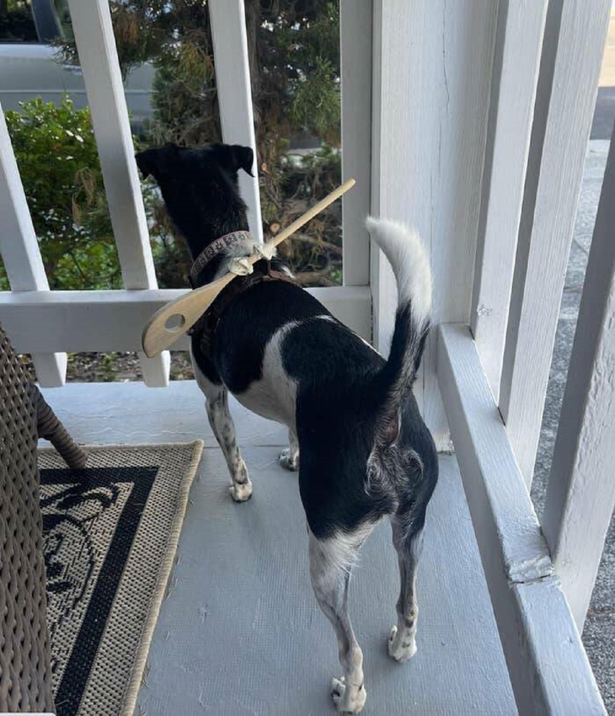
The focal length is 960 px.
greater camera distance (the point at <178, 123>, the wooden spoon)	the point at <178, 123>
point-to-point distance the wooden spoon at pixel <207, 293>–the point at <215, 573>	32.7 cm
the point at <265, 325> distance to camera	96.9 cm
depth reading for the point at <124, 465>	123.4 cm
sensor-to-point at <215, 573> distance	108.7 cm
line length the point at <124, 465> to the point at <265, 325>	37.0 cm
